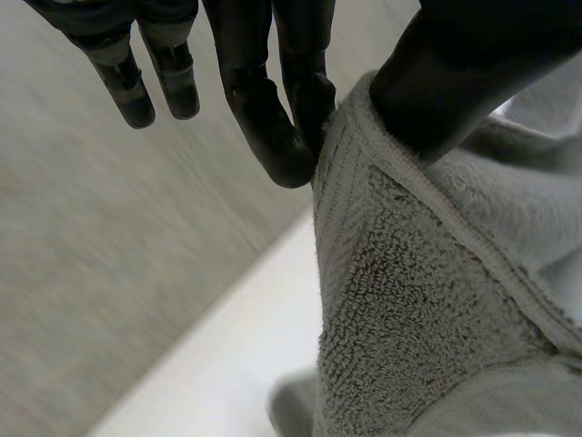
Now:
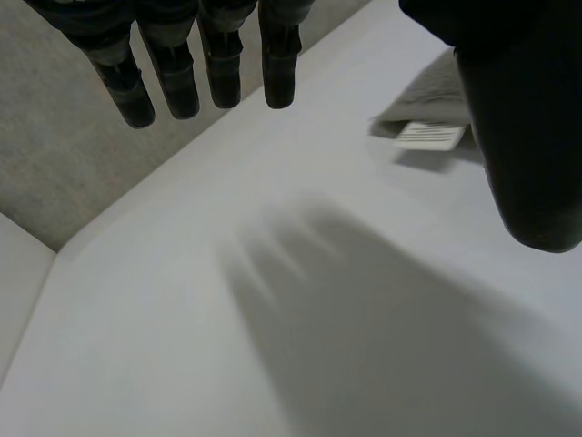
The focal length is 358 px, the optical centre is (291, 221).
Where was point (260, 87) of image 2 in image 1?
[237, 288]
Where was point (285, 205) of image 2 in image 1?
out of view
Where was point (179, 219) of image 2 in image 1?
out of view
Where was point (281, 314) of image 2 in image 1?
out of view
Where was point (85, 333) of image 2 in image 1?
out of view
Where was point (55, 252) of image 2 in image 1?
out of view
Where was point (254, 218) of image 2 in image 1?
out of view
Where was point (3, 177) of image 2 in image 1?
out of view
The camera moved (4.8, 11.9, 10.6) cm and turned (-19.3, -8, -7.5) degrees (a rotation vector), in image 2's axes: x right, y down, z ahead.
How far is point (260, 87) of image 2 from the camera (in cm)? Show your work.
Same point in image 1: (237, 288)
Lens distortion: small
Without the rotation = (237, 288) rotated by (19.3, 8, 7.5) degrees = (288, 162)
Disparity in y = 162 − 87 = 75 px
Pixels from centre = 162 − 221 = -59 px
Depth = (focal length × move down − pixels from centre × move ahead) / disparity = (358 × 11.9 − (-59) × 10.6) / 75 = (4260.2 − (-625.4)) / 75 = 4885.6 / 75 = 65.1 cm
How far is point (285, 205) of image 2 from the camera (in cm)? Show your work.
Same point in image 1: out of view, so can't triangulate
Estimated depth ≈ 28.5 cm
